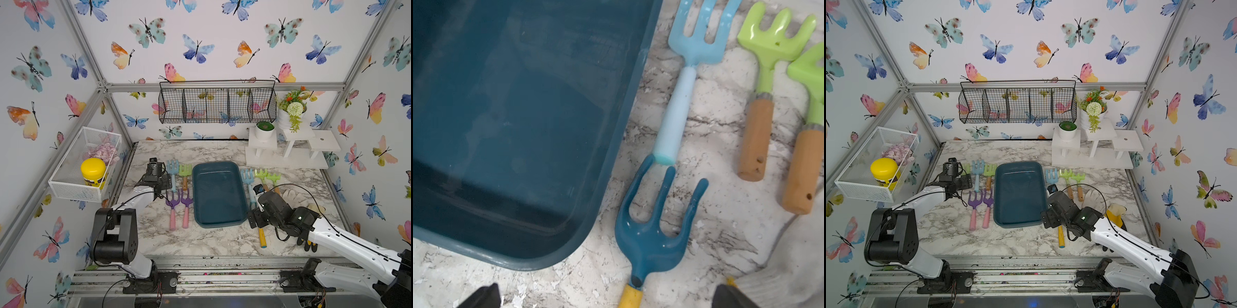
The Euclidean distance from the gripper fingertips to the dark-blue rake at [647, 240] is 13.2 cm.
